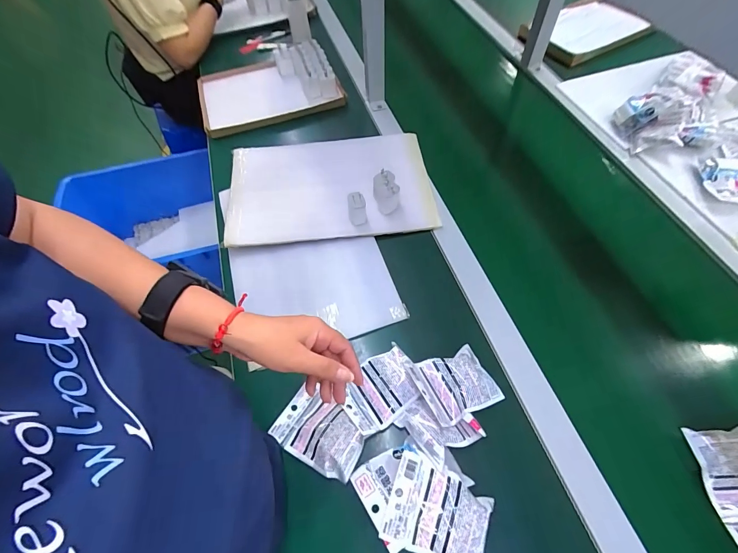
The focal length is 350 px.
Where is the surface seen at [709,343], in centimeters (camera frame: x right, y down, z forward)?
(109.0, 21.3, 112.0)

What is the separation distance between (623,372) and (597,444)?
31.8 centimetres

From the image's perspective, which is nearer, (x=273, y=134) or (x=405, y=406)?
(x=405, y=406)

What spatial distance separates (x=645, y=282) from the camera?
1.185 metres

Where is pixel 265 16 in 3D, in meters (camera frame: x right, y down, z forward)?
(-0.373, -0.942, 1.265)

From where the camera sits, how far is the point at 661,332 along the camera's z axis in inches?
47.86

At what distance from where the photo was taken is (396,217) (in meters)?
0.680

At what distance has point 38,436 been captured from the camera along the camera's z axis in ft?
0.511

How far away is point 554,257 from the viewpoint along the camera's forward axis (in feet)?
4.225

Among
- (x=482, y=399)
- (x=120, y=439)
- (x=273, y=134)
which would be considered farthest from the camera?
(x=273, y=134)

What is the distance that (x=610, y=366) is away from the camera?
4.331ft

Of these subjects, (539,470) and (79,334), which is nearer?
(79,334)

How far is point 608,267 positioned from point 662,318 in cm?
24.8

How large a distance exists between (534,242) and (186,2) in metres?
1.393

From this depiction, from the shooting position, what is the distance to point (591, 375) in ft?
4.487

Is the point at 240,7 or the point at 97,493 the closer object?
the point at 97,493

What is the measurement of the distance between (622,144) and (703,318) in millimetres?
787

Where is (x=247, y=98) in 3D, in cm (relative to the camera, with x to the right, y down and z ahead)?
(-36.6, -53.7, 105.2)

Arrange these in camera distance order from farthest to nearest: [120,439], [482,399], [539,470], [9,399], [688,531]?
[688,531] > [539,470] > [482,399] > [120,439] > [9,399]

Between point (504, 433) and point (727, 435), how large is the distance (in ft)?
0.916

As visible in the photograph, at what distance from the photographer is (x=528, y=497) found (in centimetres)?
53.8

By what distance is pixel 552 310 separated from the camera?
1.394 metres

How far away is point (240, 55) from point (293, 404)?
109.6 cm
